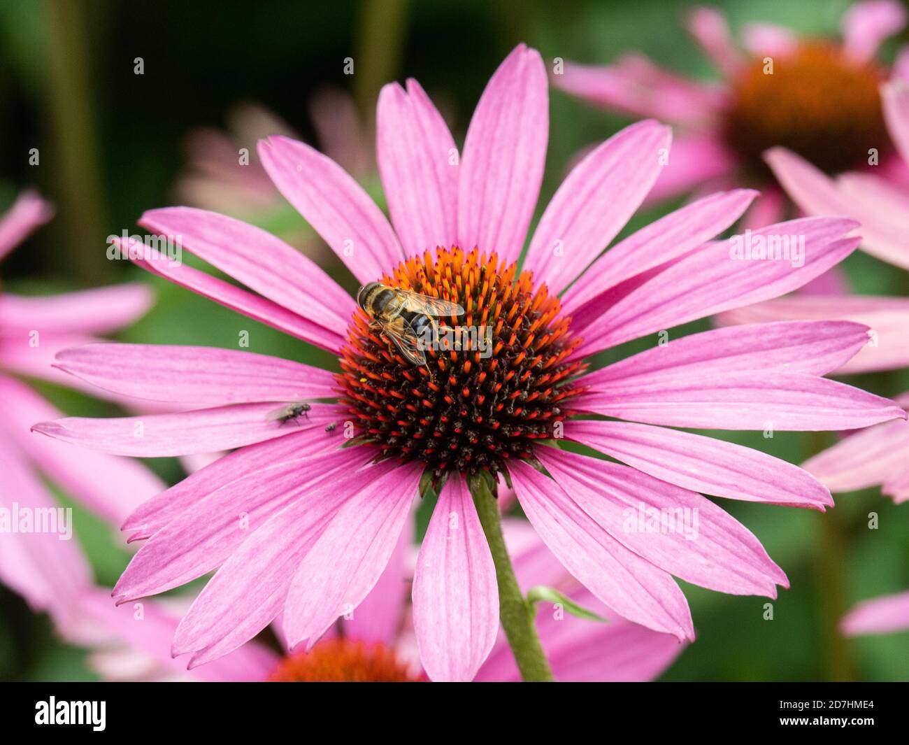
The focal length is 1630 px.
- the pink coneflower seen at (475, 401) est. width (cm): 10.4
- gripper opening for the dark brown disc florets seen at (469, 378) (cm): 3.1
- the hoverfly seen at (405, 317) maximum length (cm): 1.2
